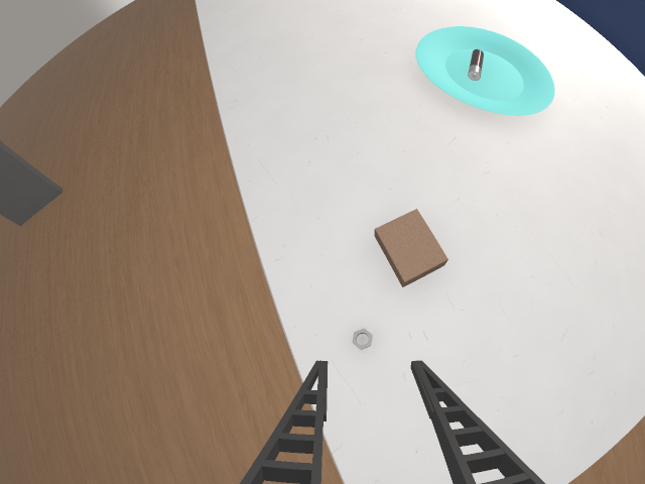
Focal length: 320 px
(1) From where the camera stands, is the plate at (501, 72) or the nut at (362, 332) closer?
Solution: Of the plate at (501, 72) and the nut at (362, 332), nearest the camera position is the nut.
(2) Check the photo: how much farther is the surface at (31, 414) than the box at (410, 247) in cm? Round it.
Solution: The extra depth of the surface at (31, 414) over the box at (410, 247) is 68cm.
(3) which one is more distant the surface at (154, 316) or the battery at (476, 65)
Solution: Of the surface at (154, 316) and the battery at (476, 65), the camera is farther from the surface at (154, 316).
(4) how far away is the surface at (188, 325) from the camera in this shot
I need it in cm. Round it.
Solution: From where the picture was taken, the surface at (188, 325) is about 108cm away.
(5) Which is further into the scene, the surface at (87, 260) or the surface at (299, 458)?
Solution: Of the surface at (87, 260) and the surface at (299, 458), the more distant from the viewpoint is the surface at (87, 260).
